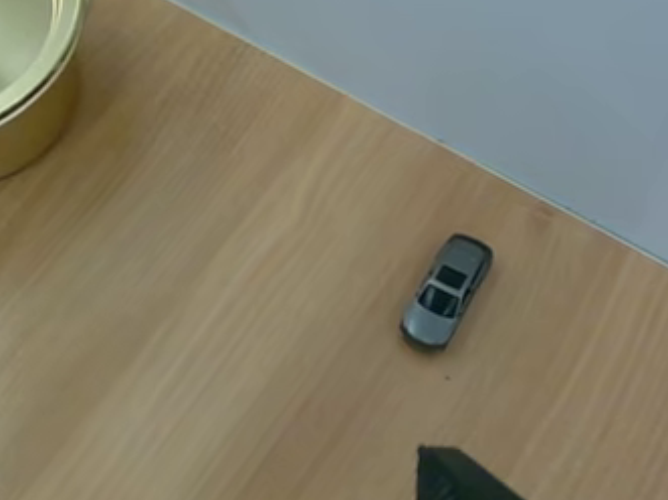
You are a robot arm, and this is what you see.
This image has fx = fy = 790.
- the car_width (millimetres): 25
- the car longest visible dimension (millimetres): 64
